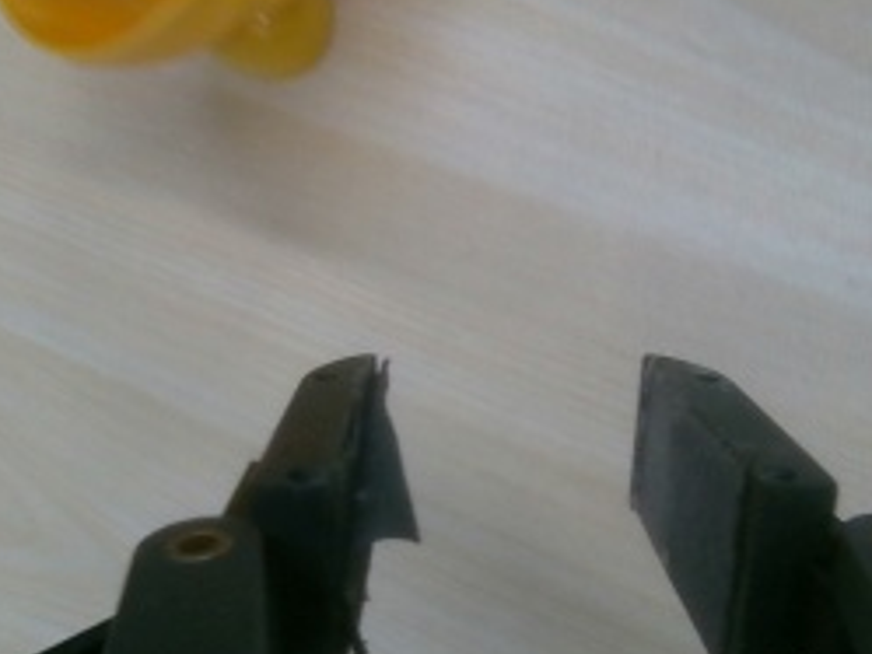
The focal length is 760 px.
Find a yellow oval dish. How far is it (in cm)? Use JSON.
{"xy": [113, 5], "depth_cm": 14.8}
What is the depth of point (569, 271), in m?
0.180
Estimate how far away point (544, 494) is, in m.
0.181
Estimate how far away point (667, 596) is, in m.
0.175
